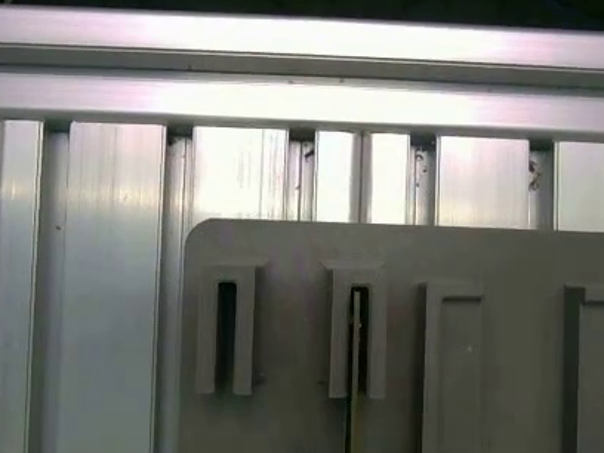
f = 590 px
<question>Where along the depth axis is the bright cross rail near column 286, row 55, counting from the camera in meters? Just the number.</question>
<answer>0.195</answer>
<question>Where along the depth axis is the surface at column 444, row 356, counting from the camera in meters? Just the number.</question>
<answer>0.171</answer>
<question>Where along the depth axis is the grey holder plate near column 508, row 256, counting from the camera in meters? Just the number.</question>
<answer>0.183</answer>
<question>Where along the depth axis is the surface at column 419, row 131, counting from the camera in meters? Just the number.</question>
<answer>0.195</answer>
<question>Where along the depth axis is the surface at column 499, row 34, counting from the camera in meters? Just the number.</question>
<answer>0.196</answer>
